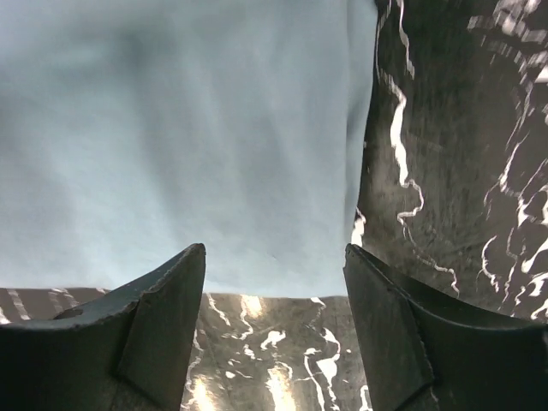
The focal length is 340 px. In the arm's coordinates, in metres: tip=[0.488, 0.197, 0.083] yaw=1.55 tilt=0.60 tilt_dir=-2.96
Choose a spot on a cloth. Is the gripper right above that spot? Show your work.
Cloth: pixel (169, 124)
Going straight down, the gripper lands at: (285, 219)
Gap right in the image ~ -0.062 m
Gap up in the image ~ 0.055 m
Image right, in the arm's axes = (cos(yaw), sin(yaw)) = (cos(1.55), sin(1.55)) = (0.021, 1.000)
Image up, in the arm's axes = (-sin(yaw), cos(yaw)) = (-1.000, 0.021)
Move = gap right * image right + gap up * image up = -0.062 * (0.021, 1.000) + 0.055 * (-1.000, 0.021) = (-0.056, -0.061) m
Target = tip + move = (0.488, 0.197) + (-0.056, -0.061) = (0.432, 0.136) m
Distance to move = sqrt((-0.056)**2 + (-0.061)**2) = 0.083 m
Lined up (within 0.02 m)? 0.083 >= 0.02, so no
